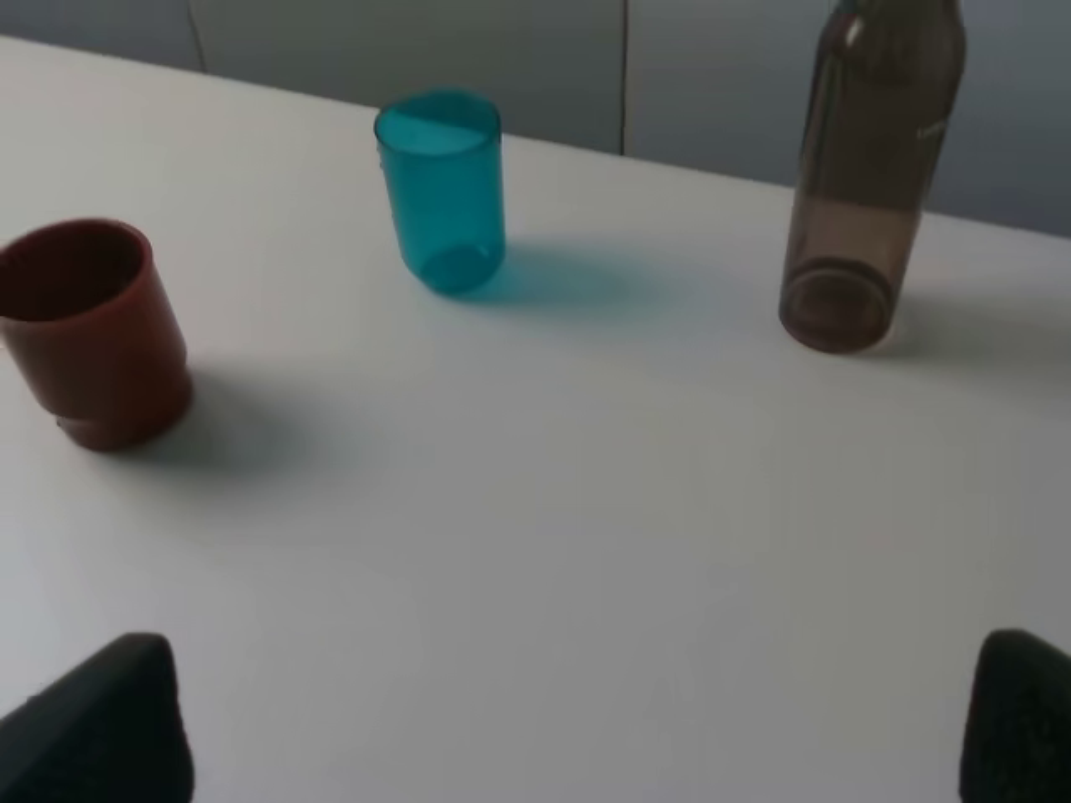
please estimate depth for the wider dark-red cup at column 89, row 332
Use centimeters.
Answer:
40.3 centimeters
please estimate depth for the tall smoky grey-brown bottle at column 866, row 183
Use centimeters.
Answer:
42.2 centimeters
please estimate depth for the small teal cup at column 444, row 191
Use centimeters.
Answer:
47.9 centimeters
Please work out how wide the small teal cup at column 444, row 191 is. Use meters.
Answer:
0.054 meters
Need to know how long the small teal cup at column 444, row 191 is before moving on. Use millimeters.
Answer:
99 millimeters
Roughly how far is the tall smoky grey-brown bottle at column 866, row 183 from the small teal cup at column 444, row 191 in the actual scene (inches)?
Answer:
7.4 inches
